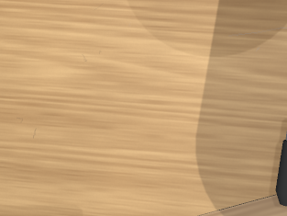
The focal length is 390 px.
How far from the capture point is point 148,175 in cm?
21.1

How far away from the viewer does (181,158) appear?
0.21 meters

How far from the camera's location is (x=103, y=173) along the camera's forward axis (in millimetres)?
215

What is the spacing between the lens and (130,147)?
0.695 ft

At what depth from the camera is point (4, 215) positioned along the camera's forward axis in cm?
22.6

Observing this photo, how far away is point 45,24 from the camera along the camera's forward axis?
0.22 m

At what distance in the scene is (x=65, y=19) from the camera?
21.6 centimetres
